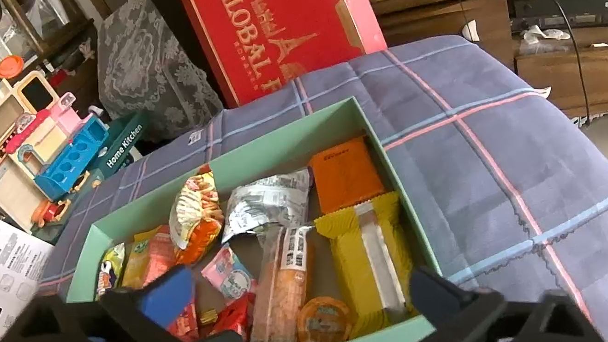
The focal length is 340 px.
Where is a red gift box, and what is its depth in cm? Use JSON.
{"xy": [272, 6], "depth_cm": 57.7}
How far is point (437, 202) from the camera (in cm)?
27.8
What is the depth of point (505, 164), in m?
0.272
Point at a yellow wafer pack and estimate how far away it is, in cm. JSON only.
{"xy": [366, 250], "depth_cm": 23.6}
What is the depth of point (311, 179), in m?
0.354
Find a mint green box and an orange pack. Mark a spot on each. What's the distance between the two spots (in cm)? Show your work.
Mint green box: at (407, 204), depth ~ 22.8 cm
Orange pack: at (344, 176), depth ~ 31.4 cm
Offset across the image ~ 3.9 cm
Depth offset = 31.4 - 22.8 = 8.6 cm
Distance = sqrt(offset across the image**2 + depth offset**2) = sqrt(3.9**2 + 8.6**2) = 9.4 cm
